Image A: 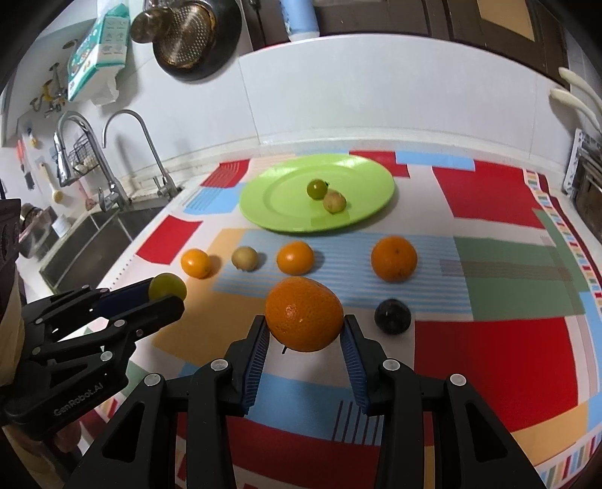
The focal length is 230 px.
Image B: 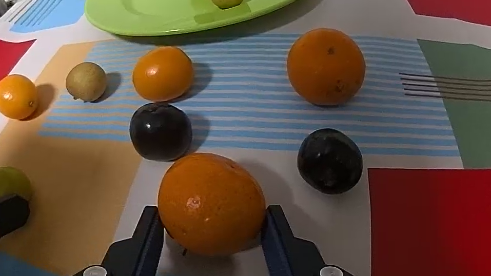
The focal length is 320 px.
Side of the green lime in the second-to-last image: left.
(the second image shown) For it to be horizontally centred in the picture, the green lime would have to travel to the right.
